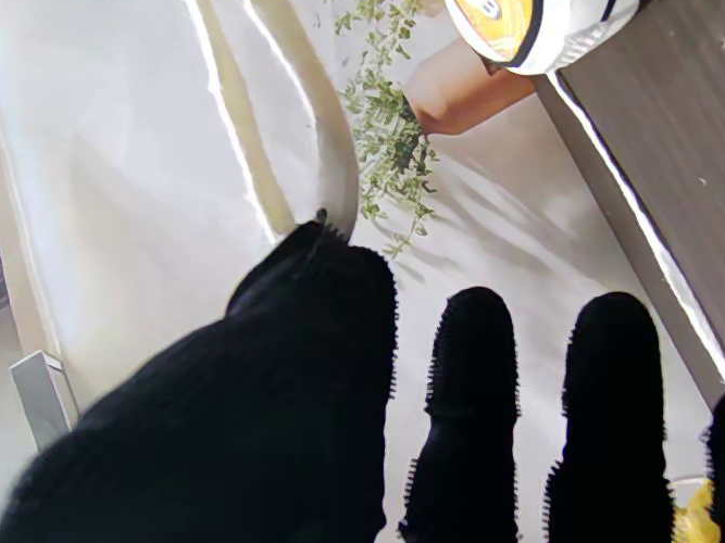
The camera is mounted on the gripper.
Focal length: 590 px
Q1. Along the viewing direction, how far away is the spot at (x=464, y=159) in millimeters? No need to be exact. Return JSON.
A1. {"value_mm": 502}

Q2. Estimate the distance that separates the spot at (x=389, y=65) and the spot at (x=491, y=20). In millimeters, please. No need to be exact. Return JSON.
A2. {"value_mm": 375}

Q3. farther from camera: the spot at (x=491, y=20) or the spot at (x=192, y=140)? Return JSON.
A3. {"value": "spot at (x=192, y=140)"}

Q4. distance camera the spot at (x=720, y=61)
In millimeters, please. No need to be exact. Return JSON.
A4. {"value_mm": 133}

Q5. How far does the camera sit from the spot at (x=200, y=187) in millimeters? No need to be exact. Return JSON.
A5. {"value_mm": 598}

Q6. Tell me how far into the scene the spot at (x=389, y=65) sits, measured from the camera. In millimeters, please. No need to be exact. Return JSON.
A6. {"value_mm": 537}

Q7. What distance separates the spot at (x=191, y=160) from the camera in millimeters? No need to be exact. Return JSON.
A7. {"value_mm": 604}

